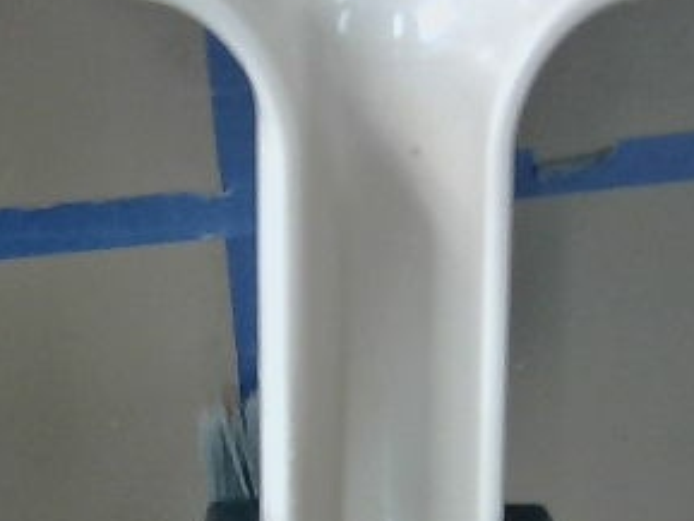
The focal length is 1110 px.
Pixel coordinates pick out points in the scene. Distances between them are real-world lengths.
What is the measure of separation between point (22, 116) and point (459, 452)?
10.0 centimetres

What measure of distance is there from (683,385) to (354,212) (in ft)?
0.375

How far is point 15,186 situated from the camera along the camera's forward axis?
20.0 centimetres

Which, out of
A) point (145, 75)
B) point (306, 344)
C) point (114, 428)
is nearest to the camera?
point (306, 344)

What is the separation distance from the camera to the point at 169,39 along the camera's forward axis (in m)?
0.197

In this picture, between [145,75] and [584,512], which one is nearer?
[145,75]

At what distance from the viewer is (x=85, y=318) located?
0.211m

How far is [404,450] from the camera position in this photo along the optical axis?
15.7 cm

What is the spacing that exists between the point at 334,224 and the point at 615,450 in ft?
0.378

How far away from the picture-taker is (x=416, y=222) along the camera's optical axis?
15.3 cm

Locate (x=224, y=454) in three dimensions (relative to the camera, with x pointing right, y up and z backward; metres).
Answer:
(-0.025, -0.040, -0.225)

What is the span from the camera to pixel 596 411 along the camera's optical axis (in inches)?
9.34

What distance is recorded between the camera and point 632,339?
0.233 m

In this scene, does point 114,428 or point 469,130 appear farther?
point 114,428

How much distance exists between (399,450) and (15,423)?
0.304 ft

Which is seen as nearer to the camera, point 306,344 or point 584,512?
point 306,344

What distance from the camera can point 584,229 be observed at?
0.223m

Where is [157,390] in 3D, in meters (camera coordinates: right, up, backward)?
(-0.038, -0.026, -0.218)

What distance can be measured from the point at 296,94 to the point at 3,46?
0.069 meters

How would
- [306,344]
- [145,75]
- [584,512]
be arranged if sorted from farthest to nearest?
[584,512] > [145,75] > [306,344]

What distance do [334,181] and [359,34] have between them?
0.068 feet

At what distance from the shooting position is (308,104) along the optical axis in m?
0.151

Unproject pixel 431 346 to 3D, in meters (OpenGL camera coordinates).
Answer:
(0.012, -0.012, -0.155)
